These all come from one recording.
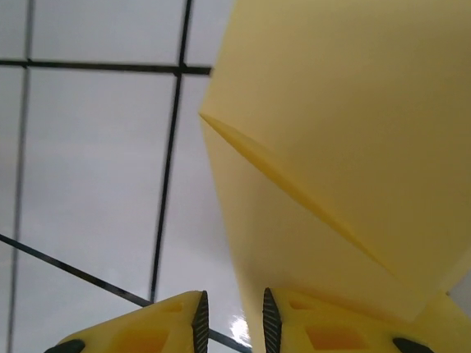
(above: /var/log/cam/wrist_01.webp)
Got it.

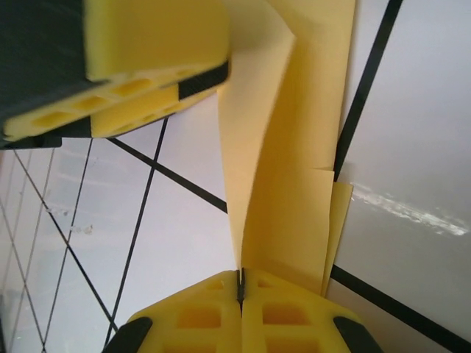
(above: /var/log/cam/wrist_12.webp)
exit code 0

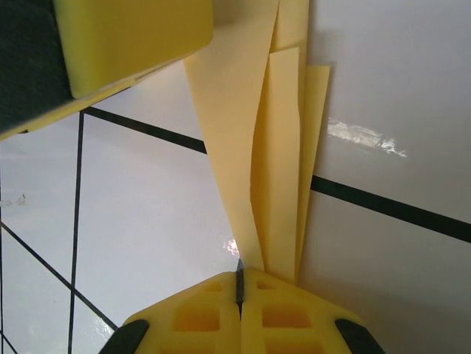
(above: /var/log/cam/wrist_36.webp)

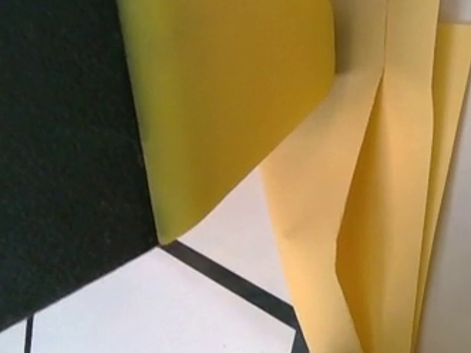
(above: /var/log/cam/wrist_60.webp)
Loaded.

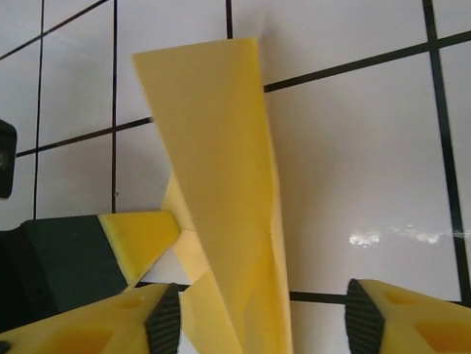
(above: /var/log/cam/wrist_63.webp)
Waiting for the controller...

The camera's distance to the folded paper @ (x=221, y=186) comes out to 15.5 cm.
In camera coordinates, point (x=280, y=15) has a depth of 19.0 cm.
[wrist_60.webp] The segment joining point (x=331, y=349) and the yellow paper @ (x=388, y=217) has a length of 2.5 cm.
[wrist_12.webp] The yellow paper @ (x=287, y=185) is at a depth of 9.6 cm.
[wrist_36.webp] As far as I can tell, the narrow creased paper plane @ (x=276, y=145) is 8.4 cm from the camera.
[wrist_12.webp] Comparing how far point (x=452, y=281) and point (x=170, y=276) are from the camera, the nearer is point (x=452, y=281).
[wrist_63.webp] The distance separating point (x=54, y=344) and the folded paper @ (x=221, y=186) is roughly 9.4 cm.
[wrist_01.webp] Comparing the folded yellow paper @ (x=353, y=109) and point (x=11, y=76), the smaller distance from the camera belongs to the folded yellow paper @ (x=353, y=109).
